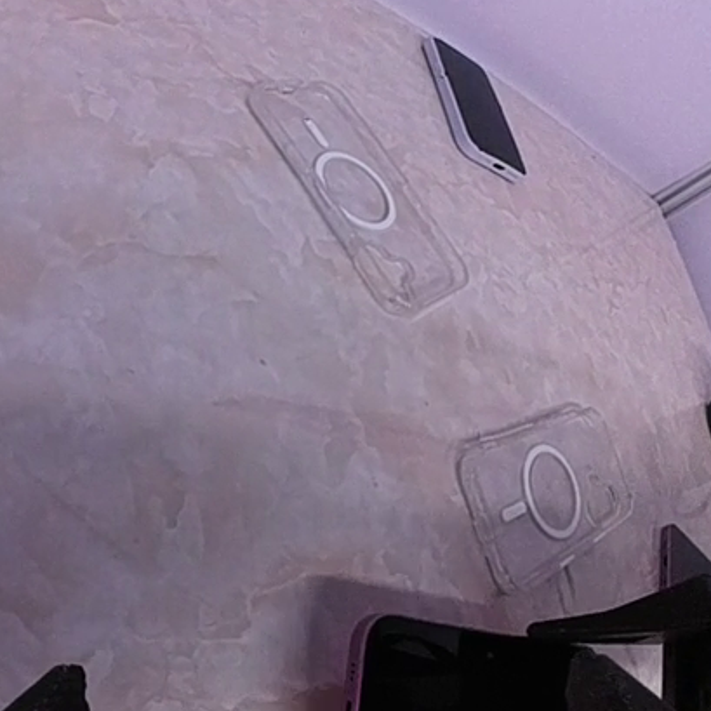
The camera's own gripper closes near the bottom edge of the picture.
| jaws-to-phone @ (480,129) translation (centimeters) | right 12.5, up 8.1 and forward 42.2 |
